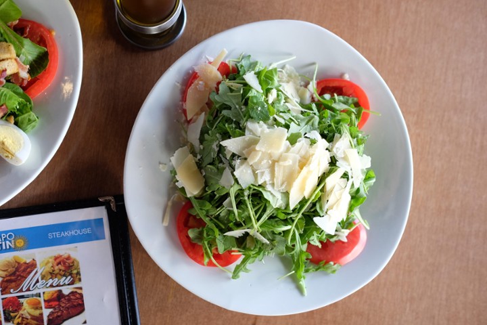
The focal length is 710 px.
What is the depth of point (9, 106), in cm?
68.0
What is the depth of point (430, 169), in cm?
78.3
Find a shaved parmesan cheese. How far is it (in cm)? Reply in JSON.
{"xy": [203, 86], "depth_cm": 69.1}
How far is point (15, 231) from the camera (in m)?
0.721
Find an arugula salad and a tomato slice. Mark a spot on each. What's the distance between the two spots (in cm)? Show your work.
Arugula salad: at (272, 168), depth ≈ 65.2 cm
Tomato slice: at (52, 51), depth ≈ 69.4 cm
Offset in the image plane ≈ 24.1 cm
Depth offset = 69.4 - 65.2 = 4.2 cm
Straight-line distance = √(offset in the image plane² + depth offset²) = √(24.1² + 4.2²) = 24.5 cm
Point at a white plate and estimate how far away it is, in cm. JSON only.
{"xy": [266, 276], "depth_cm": 72.2}
